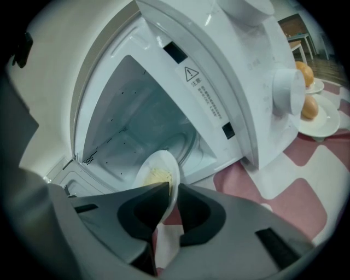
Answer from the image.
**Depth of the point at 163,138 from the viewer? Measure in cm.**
about 38.9 centimetres

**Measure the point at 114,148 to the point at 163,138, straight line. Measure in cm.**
about 21.2 centimetres

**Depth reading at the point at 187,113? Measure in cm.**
about 8.4 centimetres

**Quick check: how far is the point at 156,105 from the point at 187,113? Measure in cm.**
about 26.9 centimetres

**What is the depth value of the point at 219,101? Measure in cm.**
about 7.3 centimetres

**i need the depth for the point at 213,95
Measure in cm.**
about 7.1 centimetres

